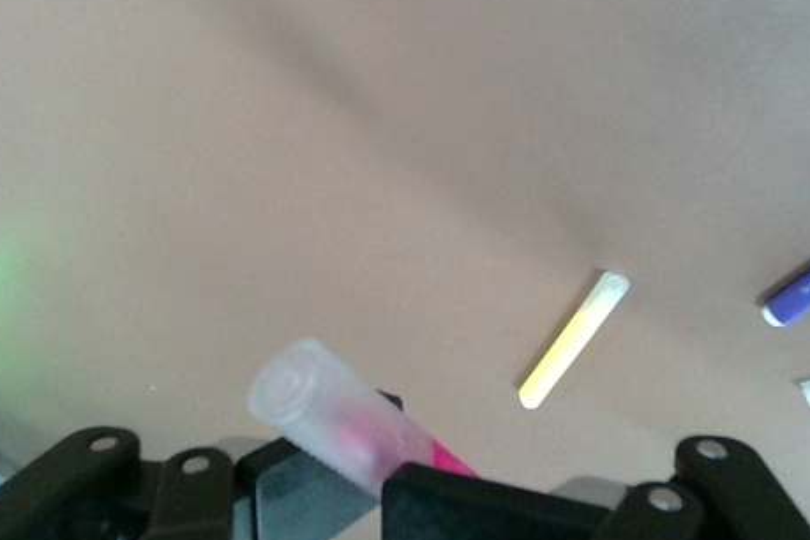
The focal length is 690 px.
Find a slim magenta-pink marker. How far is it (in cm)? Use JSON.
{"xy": [334, 415], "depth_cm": 11.3}
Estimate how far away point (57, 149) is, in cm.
36.4
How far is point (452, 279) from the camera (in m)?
0.400
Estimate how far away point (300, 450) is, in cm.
12.3
